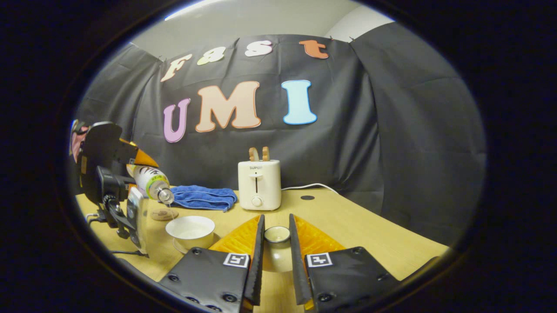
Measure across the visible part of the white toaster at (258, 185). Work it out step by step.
Real span ≈ 14.2 cm
Endpoints: (238, 186), (280, 185)
Span in the image = √((280 - 238)² + (186 - 185)²) = 42 px
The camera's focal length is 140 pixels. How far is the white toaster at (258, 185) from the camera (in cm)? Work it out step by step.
Depth = focal length × real span / span in the image = 140 × 14.2 / 42 = 47.3 cm
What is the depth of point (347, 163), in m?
0.689
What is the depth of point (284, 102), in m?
0.733
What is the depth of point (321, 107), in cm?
72.4
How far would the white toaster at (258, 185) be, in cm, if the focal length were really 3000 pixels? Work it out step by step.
Depth = focal length × real span / span in the image = 3000 × 14.2 / 42 = 1014.3 cm
